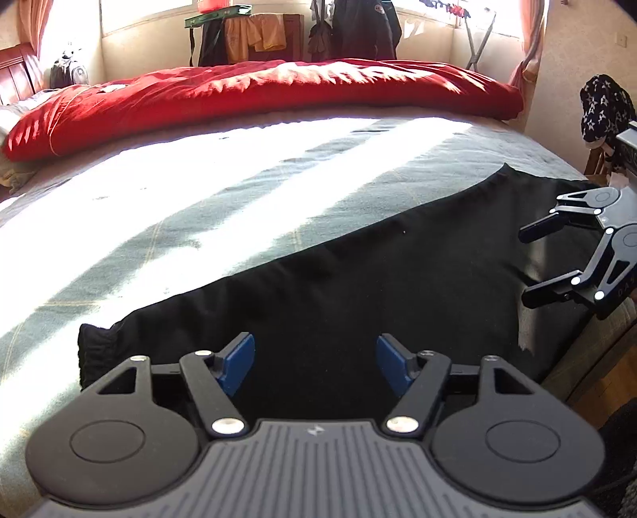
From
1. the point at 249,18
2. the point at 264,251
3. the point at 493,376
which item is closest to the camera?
the point at 493,376

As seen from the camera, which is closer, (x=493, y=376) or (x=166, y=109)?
(x=493, y=376)

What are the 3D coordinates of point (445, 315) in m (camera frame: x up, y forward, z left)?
(-0.038, 0.226, -0.107)

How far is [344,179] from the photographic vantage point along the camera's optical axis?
15.91 inches

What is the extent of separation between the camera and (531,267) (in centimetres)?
27.2

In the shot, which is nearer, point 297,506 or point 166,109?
point 297,506

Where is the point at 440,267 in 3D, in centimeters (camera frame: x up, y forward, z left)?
(0.2, 26.5, -11.9)

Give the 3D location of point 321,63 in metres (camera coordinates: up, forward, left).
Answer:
(0.794, 0.948, -0.021)

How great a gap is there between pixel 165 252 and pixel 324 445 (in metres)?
0.287

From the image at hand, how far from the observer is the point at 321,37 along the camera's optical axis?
156.1 cm

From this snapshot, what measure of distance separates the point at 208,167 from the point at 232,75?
1.522 ft

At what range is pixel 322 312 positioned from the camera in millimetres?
226

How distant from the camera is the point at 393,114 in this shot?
0.697 m

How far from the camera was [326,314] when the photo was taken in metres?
0.224

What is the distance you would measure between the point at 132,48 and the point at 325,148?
91.87 inches

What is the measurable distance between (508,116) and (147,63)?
7.977ft

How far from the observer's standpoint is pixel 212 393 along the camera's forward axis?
7.2cm

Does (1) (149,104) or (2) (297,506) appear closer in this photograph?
(2) (297,506)

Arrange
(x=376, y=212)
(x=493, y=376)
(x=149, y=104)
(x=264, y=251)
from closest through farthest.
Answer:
1. (x=493, y=376)
2. (x=264, y=251)
3. (x=376, y=212)
4. (x=149, y=104)

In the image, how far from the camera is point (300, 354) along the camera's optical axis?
20.1 cm

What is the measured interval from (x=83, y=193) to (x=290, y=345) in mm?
489

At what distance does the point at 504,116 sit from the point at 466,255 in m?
1.003

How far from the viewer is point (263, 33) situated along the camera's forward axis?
133.5cm
